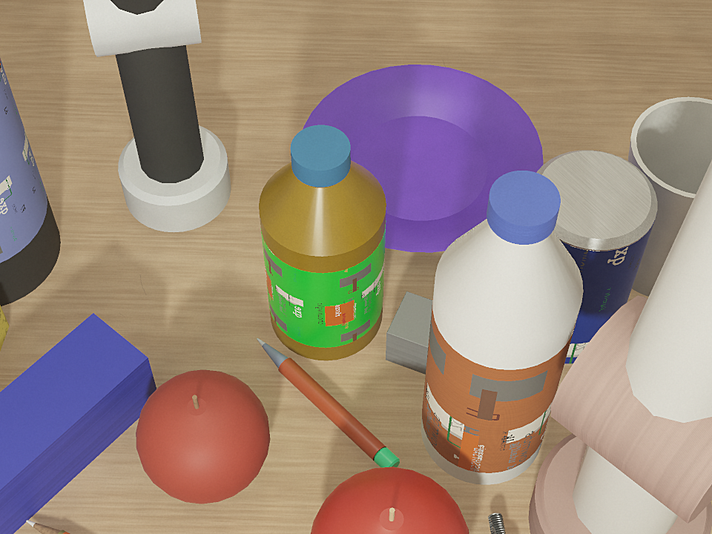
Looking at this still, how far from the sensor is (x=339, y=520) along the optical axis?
0.572 metres

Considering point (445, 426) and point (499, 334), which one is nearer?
point (499, 334)

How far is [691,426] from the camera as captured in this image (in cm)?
49.4

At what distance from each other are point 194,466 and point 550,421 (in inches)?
8.13

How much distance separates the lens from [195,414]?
23.91 inches

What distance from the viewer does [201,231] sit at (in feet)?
2.477

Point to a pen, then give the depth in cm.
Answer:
(332, 409), 67.1 cm

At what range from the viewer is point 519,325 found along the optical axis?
1.742ft

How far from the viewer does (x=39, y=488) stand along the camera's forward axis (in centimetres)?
63.4

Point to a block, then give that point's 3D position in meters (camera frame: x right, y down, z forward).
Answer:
(410, 333), at (0.031, 0.038, 0.676)

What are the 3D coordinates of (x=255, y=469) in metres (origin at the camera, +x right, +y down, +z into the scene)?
(-0.052, 0.106, 0.624)

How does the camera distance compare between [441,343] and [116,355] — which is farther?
[116,355]

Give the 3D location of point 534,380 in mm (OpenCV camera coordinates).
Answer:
(85, 54, 567)

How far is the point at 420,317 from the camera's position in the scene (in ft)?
2.237

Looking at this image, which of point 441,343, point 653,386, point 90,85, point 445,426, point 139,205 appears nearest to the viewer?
point 653,386

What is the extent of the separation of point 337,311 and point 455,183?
0.514ft

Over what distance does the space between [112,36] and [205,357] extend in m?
0.195

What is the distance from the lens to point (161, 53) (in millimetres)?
645

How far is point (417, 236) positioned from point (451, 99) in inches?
4.69
